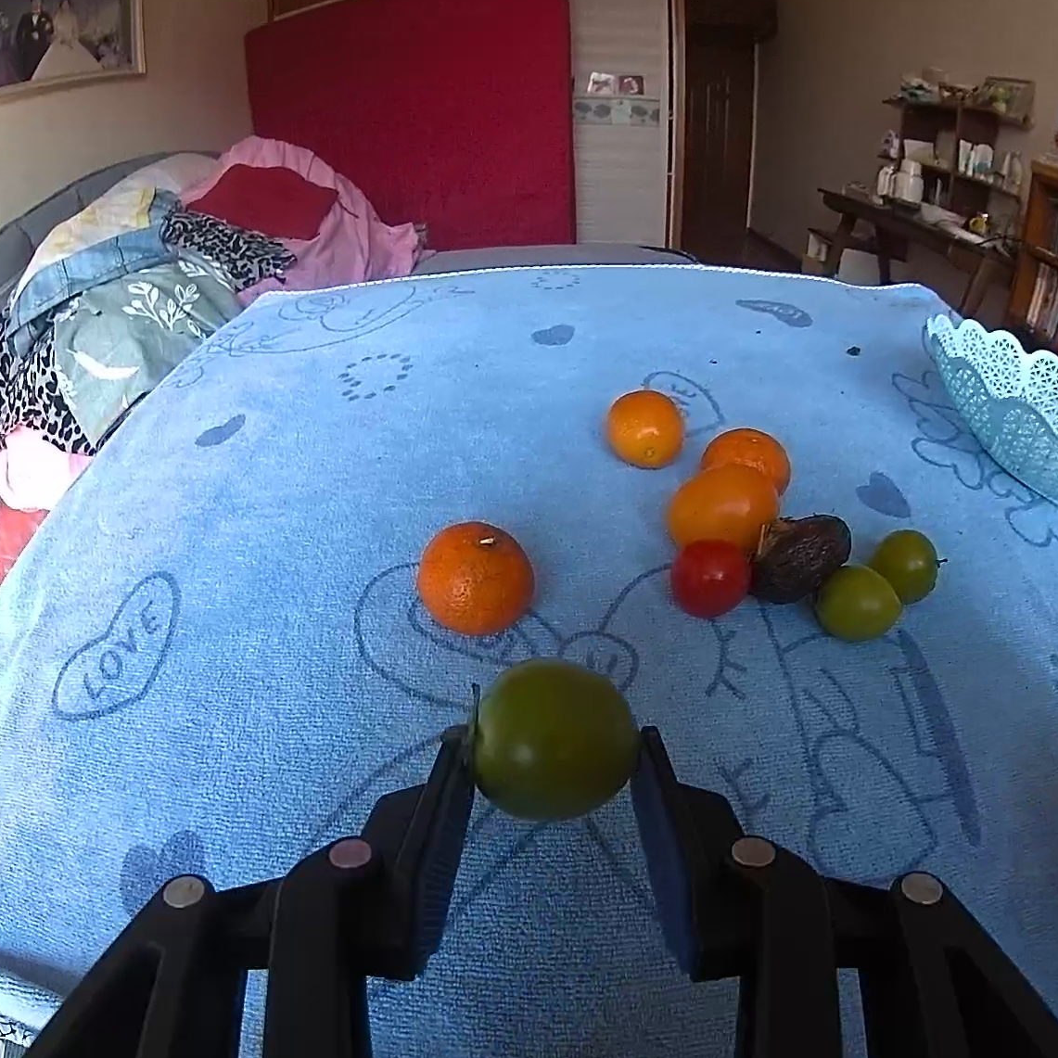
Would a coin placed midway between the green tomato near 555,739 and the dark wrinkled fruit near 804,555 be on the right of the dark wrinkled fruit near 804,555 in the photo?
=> No
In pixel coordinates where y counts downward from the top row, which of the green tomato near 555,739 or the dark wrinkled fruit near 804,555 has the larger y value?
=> The green tomato
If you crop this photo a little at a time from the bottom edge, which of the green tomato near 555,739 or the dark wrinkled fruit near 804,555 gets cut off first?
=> The green tomato
